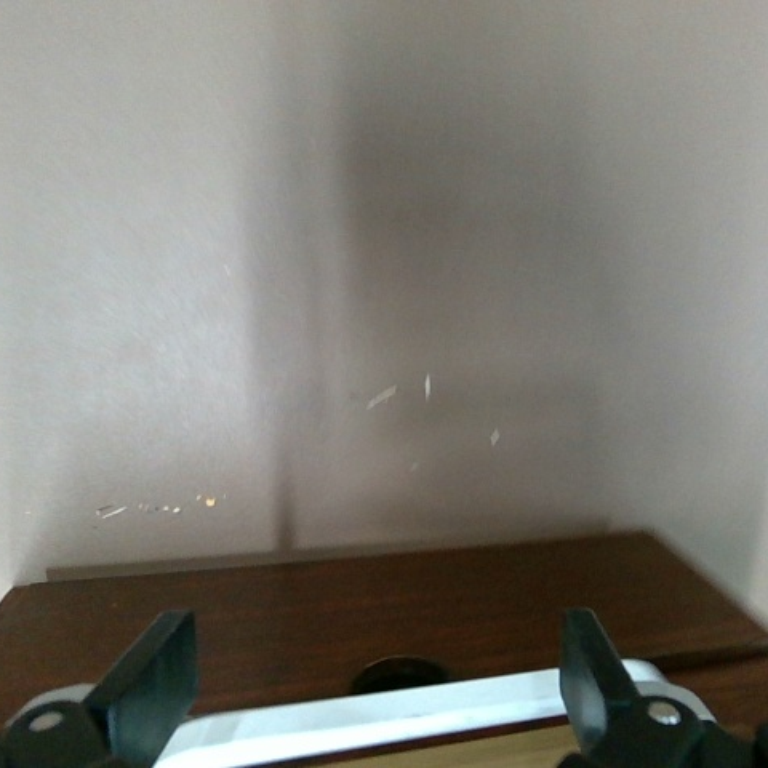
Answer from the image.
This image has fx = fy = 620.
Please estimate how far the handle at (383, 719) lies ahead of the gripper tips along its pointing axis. 1.4 cm along the approach axis.
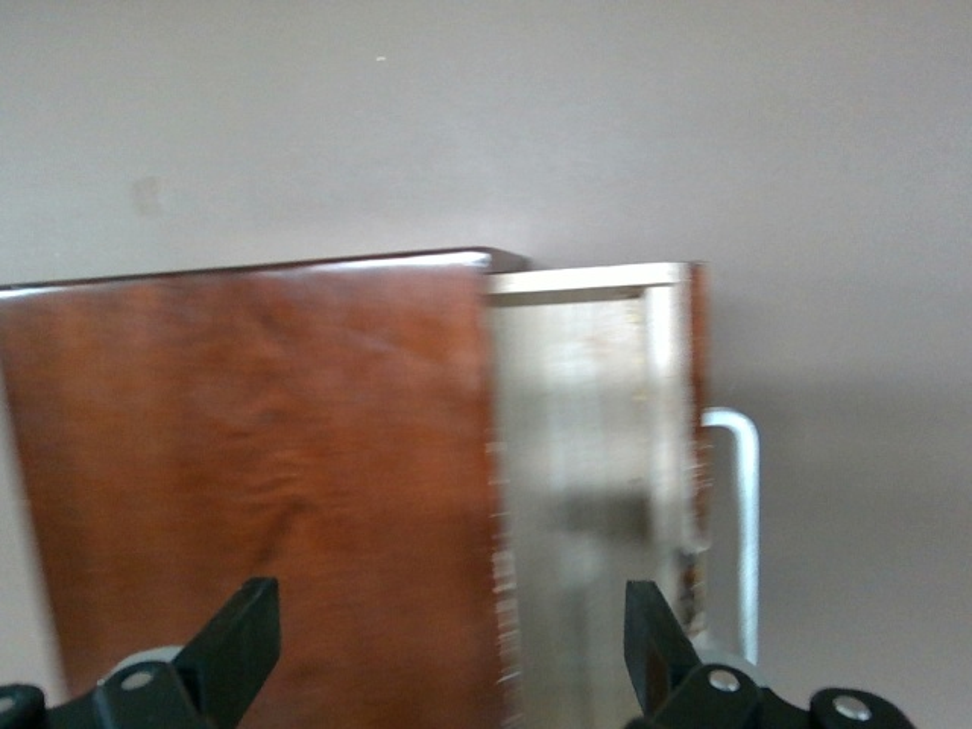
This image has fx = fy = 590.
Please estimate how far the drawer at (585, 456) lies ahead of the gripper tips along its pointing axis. 17.6 cm along the approach axis.
